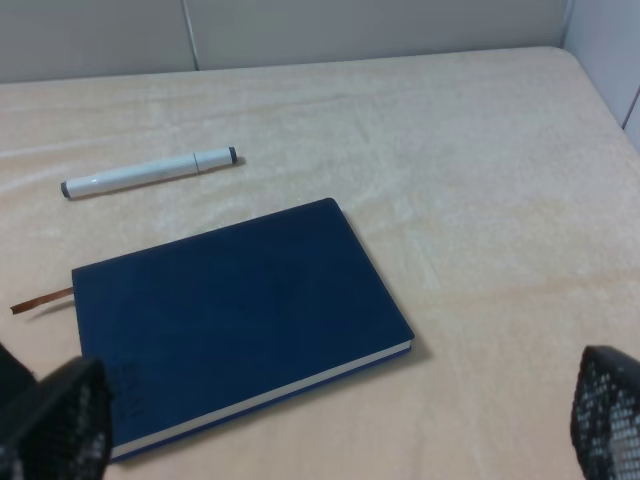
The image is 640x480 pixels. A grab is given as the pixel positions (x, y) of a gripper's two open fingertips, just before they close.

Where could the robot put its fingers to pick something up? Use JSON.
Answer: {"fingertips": [[149, 199], [151, 157]]}

